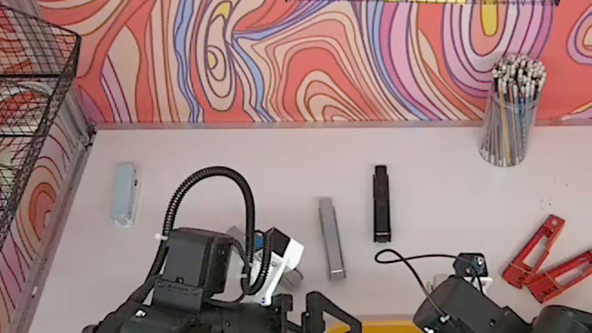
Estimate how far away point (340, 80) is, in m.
1.203
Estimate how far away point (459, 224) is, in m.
1.082
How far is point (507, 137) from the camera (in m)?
1.118
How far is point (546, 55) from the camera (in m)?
1.165
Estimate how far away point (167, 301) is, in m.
0.642
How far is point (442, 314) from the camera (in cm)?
60.5
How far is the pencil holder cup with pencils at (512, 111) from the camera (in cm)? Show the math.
Physical size ≈ 20.8 cm
Endpoints: (499, 169), (524, 53)
Apparent size = √((524 − 499)² + (169 − 53)²) = 119 px
Focal length ≈ 670 px
Depth = focal length × physical size / apparent size = 670 × 20.8 / 119 = 117.1 cm
